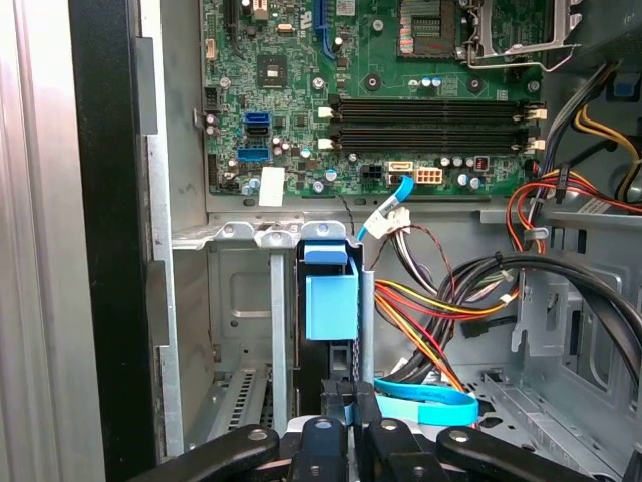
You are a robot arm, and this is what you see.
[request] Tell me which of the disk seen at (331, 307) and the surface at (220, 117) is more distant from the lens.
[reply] The surface at (220, 117).
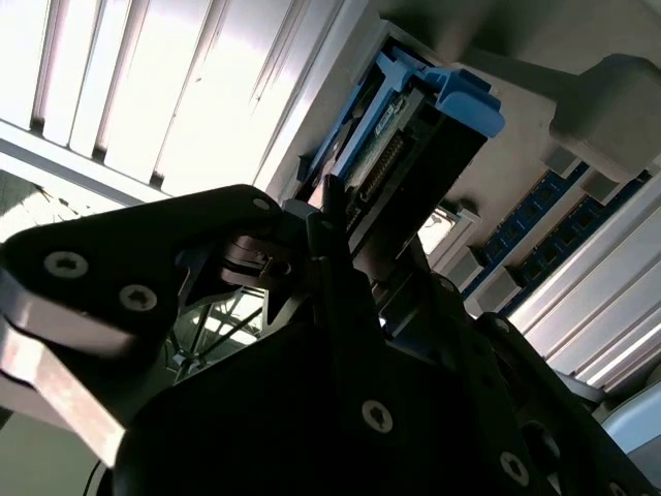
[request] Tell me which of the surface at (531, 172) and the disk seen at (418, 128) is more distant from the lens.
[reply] The surface at (531, 172).
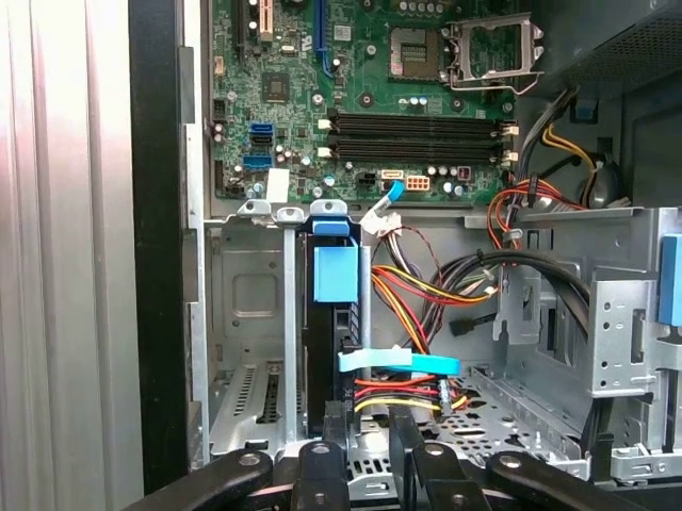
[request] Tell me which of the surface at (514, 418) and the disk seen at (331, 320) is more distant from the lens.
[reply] The surface at (514, 418).
